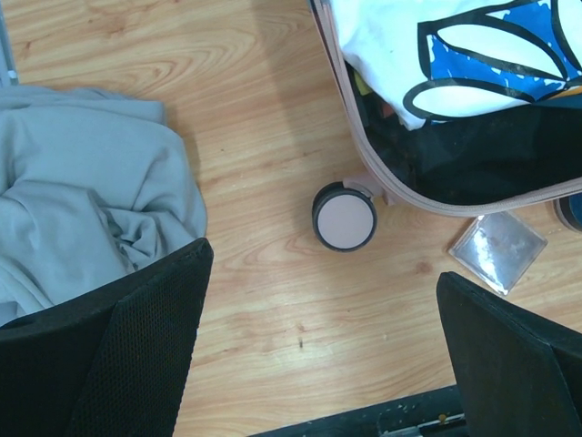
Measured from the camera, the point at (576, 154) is 30.5 cm away.
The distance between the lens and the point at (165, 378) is 11.4 cm.
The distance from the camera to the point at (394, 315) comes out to 36.9 cm.
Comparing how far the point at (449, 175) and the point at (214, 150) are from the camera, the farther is the point at (214, 150).
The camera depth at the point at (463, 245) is 35.9 cm.
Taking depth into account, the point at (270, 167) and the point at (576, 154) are 26.9 cm apart.
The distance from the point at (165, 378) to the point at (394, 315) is 29.2 cm.
